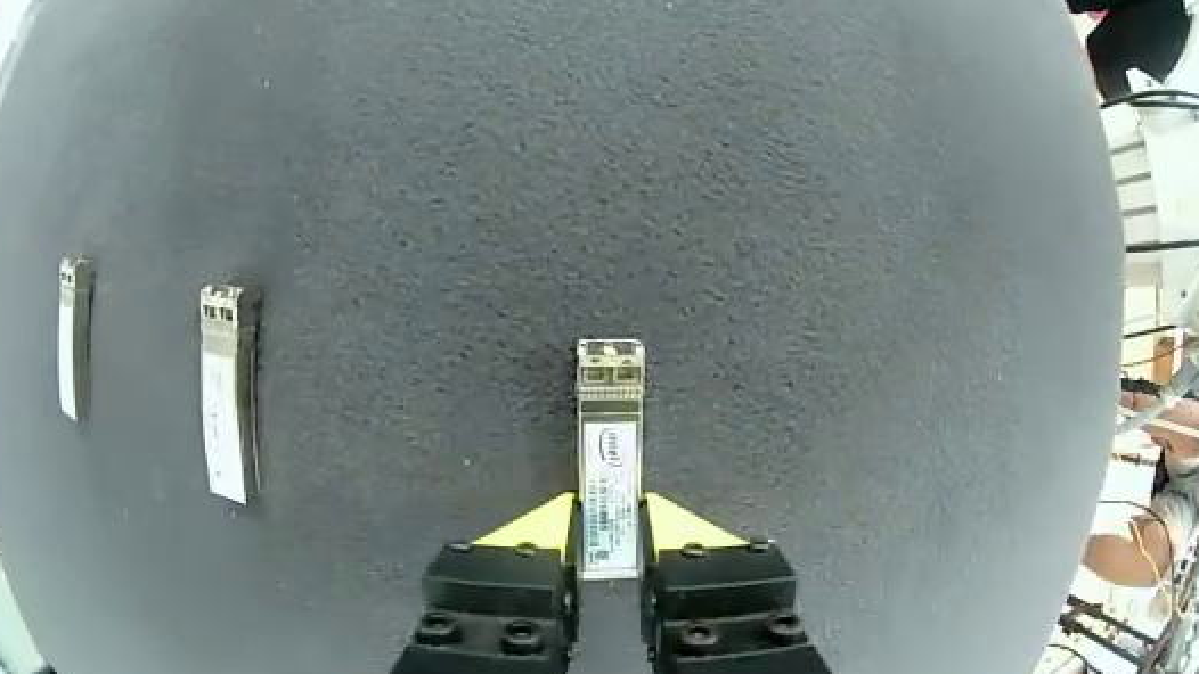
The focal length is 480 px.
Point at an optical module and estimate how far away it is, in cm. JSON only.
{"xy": [612, 417], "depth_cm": 10.1}
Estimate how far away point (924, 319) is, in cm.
11.8
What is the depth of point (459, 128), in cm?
10.6
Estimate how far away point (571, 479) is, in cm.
10.8
